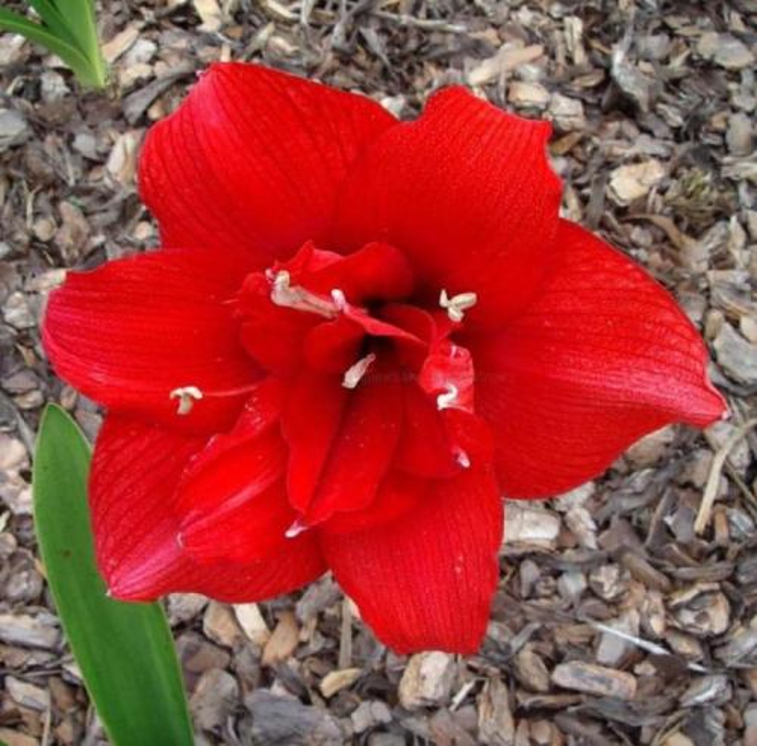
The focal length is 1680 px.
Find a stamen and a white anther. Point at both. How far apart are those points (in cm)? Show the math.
Stamen: pixel (199, 394), depth ~ 40.4 cm
White anther: pixel (300, 297), depth ~ 39.1 cm
Difference across the image ~ 3.4 cm
Depth difference = 40.4 - 39.1 = 1.3 cm
Total distance = sqrt(difference across the image**2 + depth difference**2) = sqrt(3.4**2 + 1.3**2) = 3.6 cm
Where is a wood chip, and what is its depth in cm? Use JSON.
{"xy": [595, 680], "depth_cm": 57.1}
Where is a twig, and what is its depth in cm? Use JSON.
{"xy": [642, 643], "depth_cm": 57.6}
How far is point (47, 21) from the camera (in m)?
0.595
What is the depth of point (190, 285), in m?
0.413
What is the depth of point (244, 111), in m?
0.406
